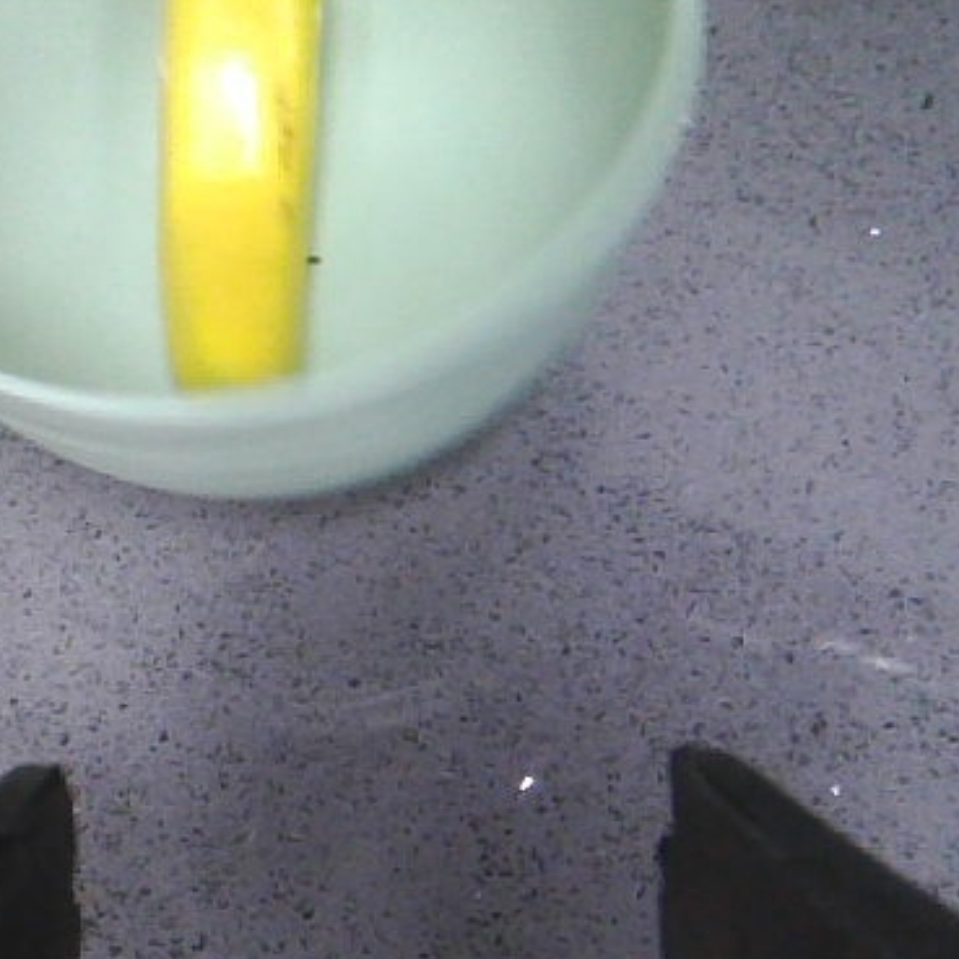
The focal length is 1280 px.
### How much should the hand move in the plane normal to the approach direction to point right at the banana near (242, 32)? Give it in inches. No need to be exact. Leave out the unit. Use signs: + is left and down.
1, -3

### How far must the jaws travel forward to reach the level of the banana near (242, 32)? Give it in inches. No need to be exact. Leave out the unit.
8

